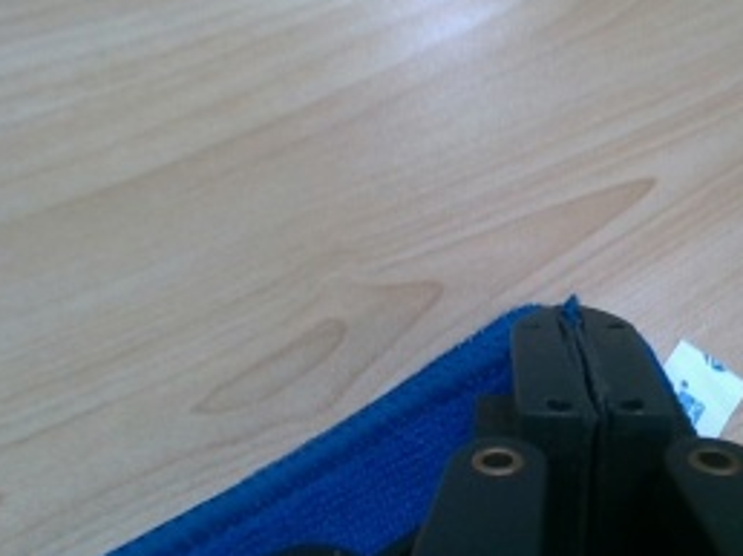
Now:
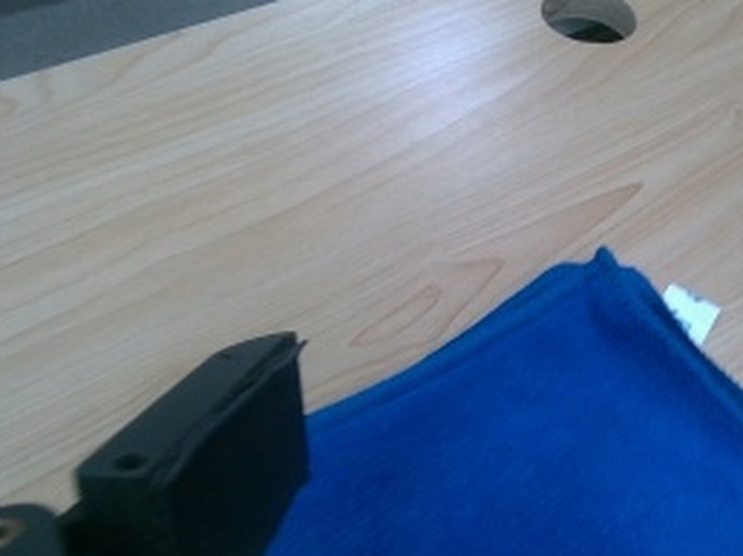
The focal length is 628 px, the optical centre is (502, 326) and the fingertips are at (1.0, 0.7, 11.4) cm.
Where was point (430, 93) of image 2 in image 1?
[371, 16]
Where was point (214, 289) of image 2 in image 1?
out of view
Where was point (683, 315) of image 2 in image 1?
[695, 391]
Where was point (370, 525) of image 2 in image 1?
out of view
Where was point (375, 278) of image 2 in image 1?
[250, 300]
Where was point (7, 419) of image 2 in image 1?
out of view
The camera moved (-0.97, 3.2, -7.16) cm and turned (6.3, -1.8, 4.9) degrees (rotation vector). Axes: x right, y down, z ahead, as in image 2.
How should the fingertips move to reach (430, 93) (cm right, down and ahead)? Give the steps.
Same point in image 1: (371, 16)
Lens distortion: small
Without the rotation = (371, 16) rotated by (-6.3, 1.8, -4.9) degrees = (375, 110)
Shift in x = 375 - 430 = -55 px
Pixels from centre = 375 - 502 = -127 px
Depth = (focal length * move right - pixels from centre * move ahead) / shift = (628 * (-0.97) - (-127) * (-7.16)) / (-55) = (-609.16 - 909.32) / (-55) = -1518.48 / (-55) = 27.6 cm
Right of the camera = (x - centre x) * depth / focal length = (430 - 502) * 27.6 / 628 = -3.2 cm
Down from the camera = (y - centre y) * depth / focal length = (93 - 326) * 27.6 / 628 = -10.2 cm
From the fingertips = (right, down, depth) - fingertips = (-3.2, -10.2, 27.6) - (1.0, 0.7, 11.4) = (-4.2, -10.9, 16.2) cm
Between the fingers? no
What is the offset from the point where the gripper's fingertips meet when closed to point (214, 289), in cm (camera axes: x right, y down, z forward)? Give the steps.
Same point in image 1: out of view, so can't triangulate
Estimated depth: about 21.1 cm
Right of the camera = (x - centre x) * depth / focal length = (214 - 502) * 21.1 / 628 = -9.7 cm
Down from the camera = (y - centre y) * depth / focal length = (289 - 326) * 21.1 / 628 = -1.2 cm
From the fingertips = (right, down, depth) - fingertips = (-9.7, -1.2, 21.1) - (1.0, 0.7, 11.4) = (-10.7, -1.9, 9.7) cm
Between the fingers? no
